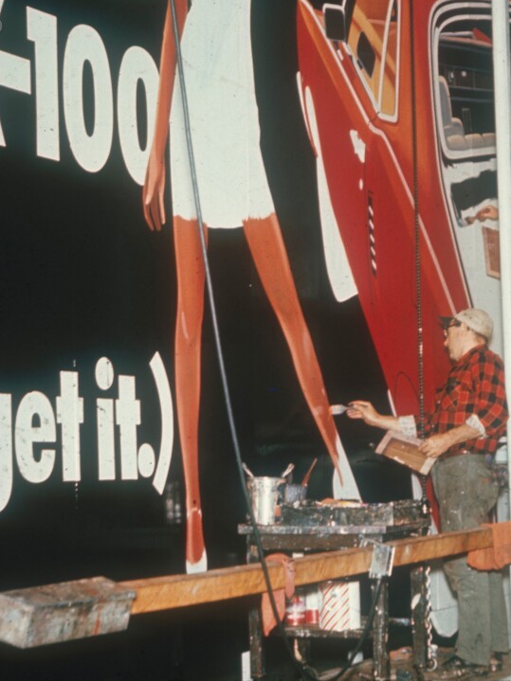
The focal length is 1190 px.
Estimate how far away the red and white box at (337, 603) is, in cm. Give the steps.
Opposite edges: (339, 580), (339, 632)
True span ≈ 26.1 cm
Span in pixels = 632 - 580 = 52 px
Depth = focal length · true span / span in pixels = 1190 · 26.1 / 52 = 597.3 cm
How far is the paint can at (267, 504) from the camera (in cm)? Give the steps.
Opposite edges: (265, 476), (265, 525)
True span ≈ 21.6 cm
Span in pixels = 525 - 476 = 49 px
Depth = focal length · true span / span in pixels = 1190 · 21.6 / 49 = 524.6 cm
